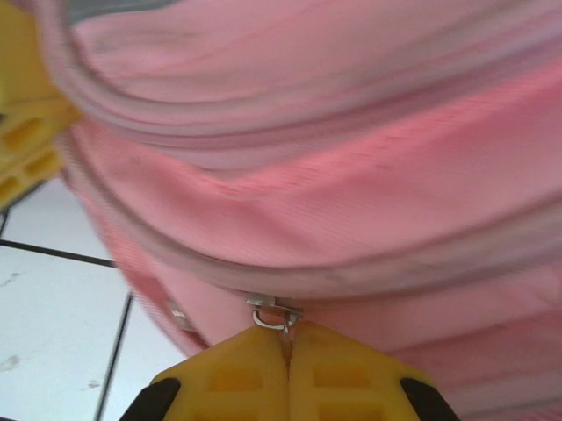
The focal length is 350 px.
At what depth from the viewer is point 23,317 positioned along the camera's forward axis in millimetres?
214

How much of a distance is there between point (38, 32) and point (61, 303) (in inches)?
7.07

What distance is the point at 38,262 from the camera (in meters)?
0.222

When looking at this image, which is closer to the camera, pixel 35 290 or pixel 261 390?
pixel 261 390

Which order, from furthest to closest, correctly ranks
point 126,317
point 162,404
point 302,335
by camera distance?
point 126,317
point 302,335
point 162,404

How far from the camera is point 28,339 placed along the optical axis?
21.1 cm

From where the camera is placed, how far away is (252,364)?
0.070 m

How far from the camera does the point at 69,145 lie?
9.7 centimetres

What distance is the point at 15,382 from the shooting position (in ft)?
0.674

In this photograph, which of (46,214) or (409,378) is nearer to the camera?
(409,378)

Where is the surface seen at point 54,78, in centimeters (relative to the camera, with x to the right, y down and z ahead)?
(-5.7, -3.4, 8.6)

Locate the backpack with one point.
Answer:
(334, 202)

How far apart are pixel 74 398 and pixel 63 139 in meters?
0.176

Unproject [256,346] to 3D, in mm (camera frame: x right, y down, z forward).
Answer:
(-5, 29, 76)

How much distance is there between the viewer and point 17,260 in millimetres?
223

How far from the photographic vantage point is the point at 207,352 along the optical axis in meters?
0.074

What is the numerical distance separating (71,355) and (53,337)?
17 mm

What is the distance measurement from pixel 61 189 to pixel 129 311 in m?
0.097
